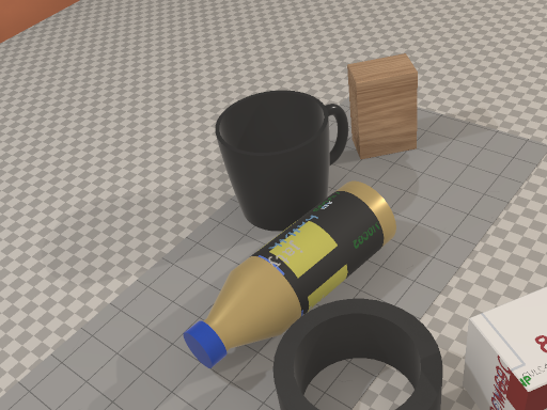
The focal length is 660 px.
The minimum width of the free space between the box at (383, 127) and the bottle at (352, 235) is 8.7 cm.
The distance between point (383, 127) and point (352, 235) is 15.9 cm.
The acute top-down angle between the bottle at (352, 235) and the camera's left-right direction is 44°.
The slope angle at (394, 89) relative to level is 90°.
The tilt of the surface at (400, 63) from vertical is 90°.
